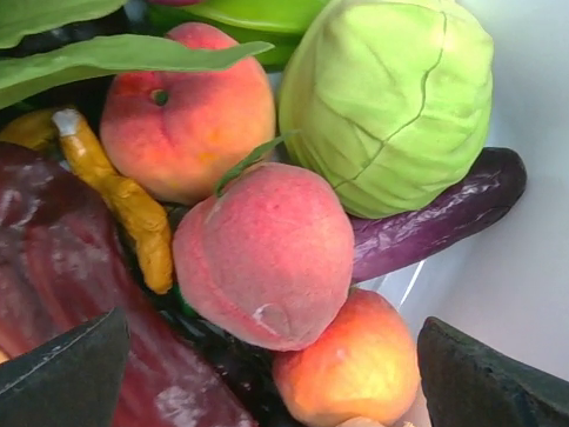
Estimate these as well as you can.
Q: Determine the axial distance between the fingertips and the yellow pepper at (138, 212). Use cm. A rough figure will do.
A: Approx. 7 cm
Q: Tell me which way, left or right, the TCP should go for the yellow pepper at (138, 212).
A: Left
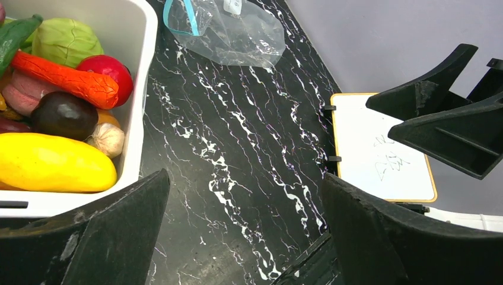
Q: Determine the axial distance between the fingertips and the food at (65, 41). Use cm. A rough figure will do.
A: Approx. 24 cm
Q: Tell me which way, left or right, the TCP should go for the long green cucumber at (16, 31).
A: Left
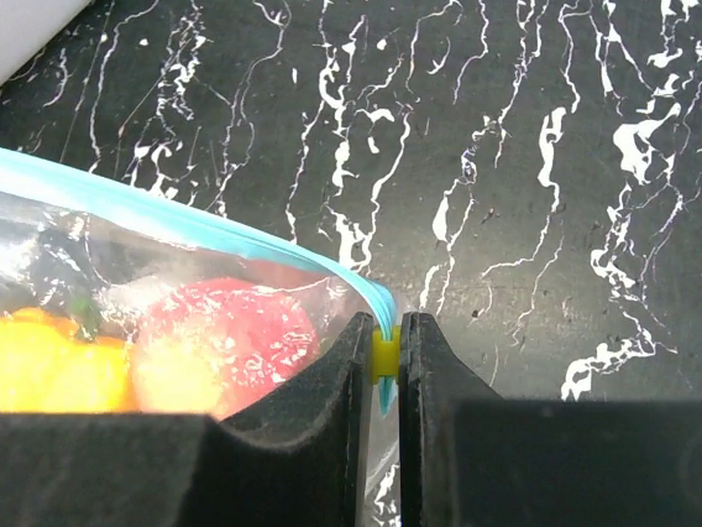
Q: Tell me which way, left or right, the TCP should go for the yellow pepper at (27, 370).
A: Left
